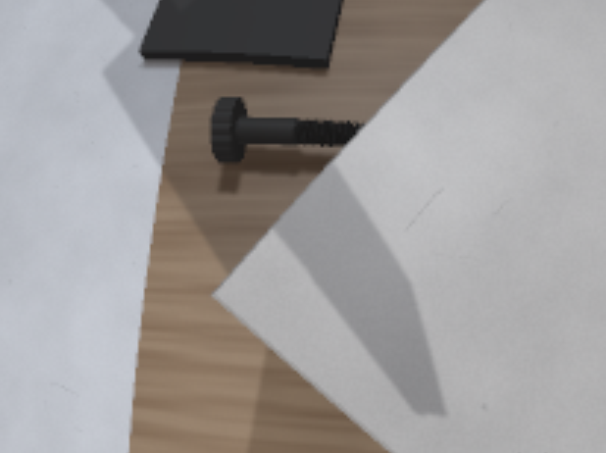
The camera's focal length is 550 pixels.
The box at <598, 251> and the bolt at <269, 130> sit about 5 in from each other.
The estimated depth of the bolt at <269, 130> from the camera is 7 in.
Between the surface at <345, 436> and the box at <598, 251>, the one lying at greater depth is the surface at <345, 436>.
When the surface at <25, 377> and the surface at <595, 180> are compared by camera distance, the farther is the surface at <25, 377>.
